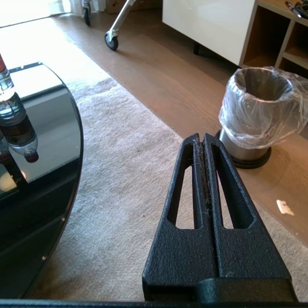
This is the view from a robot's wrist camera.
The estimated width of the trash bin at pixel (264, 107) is 265mm.
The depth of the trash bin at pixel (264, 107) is 842mm.
